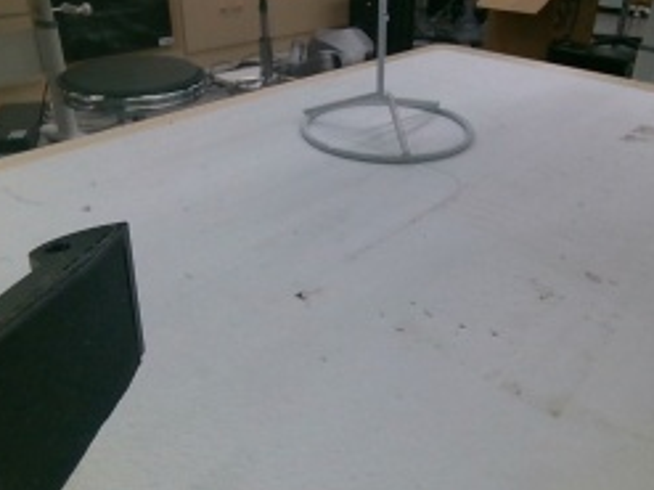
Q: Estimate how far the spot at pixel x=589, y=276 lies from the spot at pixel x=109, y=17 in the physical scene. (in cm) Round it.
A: Just about 278 cm.
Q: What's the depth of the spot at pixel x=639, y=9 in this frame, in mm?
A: I'd say 3070 mm.
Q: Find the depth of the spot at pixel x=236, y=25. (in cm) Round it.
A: Estimated at 295 cm.
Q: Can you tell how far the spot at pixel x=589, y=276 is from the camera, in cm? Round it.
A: The depth is 29 cm.
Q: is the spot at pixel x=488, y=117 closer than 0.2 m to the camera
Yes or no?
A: No
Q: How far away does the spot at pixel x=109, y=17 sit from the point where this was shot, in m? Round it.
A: The camera is 2.60 m from the spot at pixel x=109, y=17.
